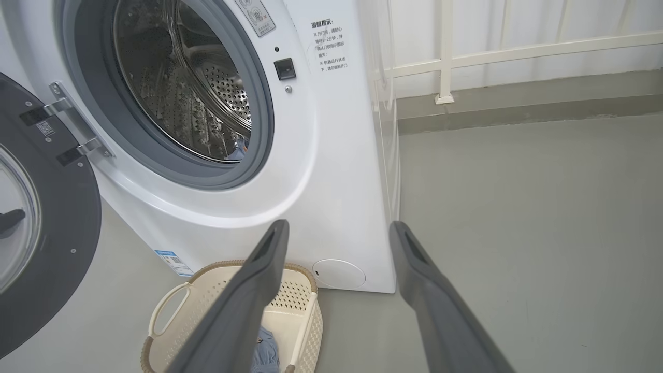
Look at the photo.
* **additional distance pixel (x=570, y=12) beyond pixel (x=76, y=141) (inches):** 15
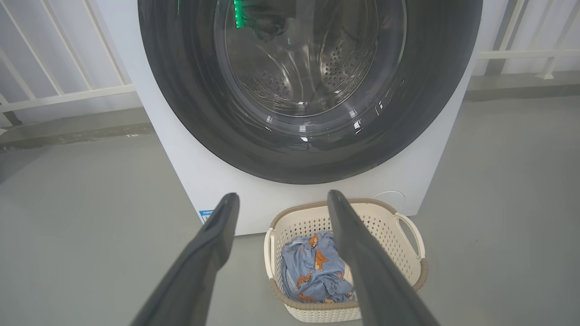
* **additional distance pixel (x=525, y=216) beyond pixel (x=415, y=157) (inches):** 4
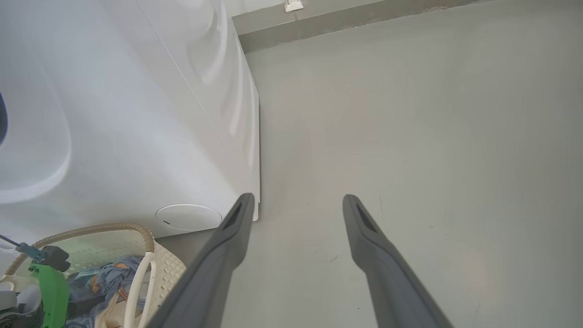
* **additional distance pixel (x=122, y=243) beyond pixel (x=212, y=253) (inches):** 12
